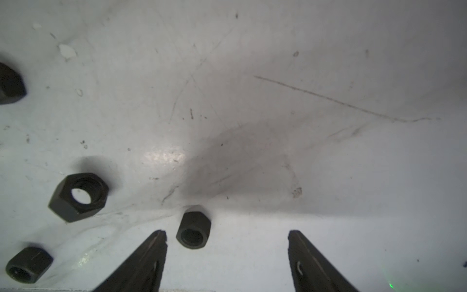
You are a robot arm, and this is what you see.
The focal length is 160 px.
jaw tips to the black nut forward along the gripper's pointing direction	9 mm
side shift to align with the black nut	22 mm to the left
